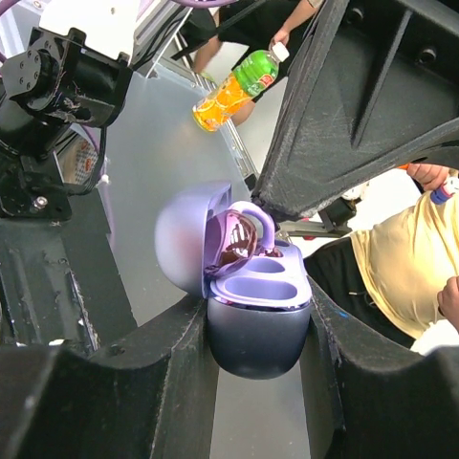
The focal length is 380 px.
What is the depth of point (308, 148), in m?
0.115
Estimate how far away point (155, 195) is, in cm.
54.2
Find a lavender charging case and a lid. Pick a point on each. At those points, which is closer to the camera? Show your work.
Lavender charging case: pixel (272, 286), depth ≈ 9.7 cm
Lid: pixel (280, 52), depth ≈ 67.8 cm
Depths: 9.7 < 67.8
Closer to the camera: lavender charging case
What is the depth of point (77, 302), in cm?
36.4
